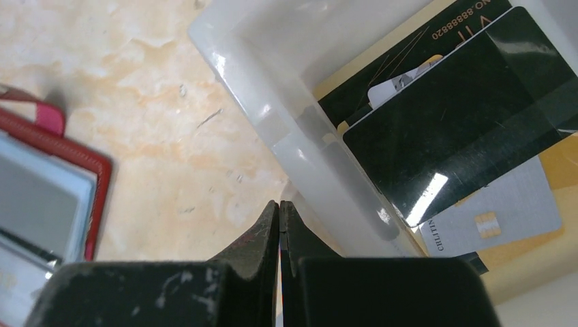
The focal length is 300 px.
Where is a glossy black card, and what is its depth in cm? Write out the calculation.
Pixel: (487, 110)
Endpoints: (431, 69), (506, 172)
Size in pixels = sqrt((506 - 431)**2 + (172 - 69)**2) = 127 px
Real size ~ 5.7 cm
Distance from the camera = focal length * real size / size in pixels = 300 * 5.7 / 127 = 13.5 cm
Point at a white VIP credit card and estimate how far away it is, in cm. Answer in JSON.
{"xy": [508, 212], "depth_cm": 13.5}
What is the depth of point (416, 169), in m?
0.14
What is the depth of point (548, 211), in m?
0.13
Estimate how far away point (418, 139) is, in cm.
13.5
